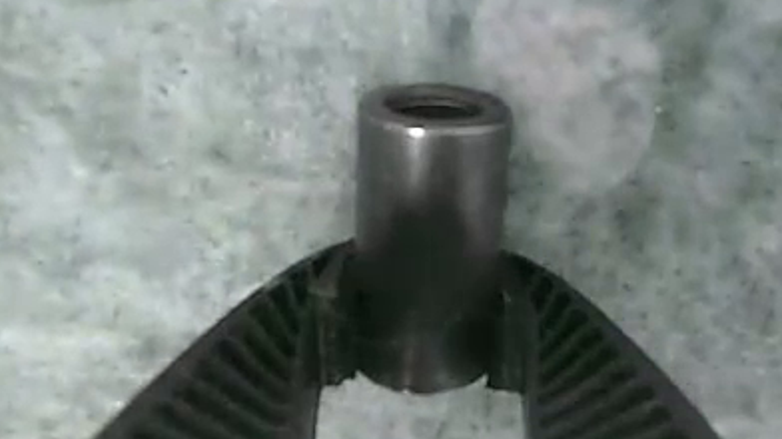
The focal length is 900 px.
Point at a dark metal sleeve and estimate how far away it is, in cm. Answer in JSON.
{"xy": [433, 140], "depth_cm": 10.7}
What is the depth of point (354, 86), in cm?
12.8
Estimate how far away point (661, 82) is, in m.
0.129
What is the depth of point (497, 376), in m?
0.115
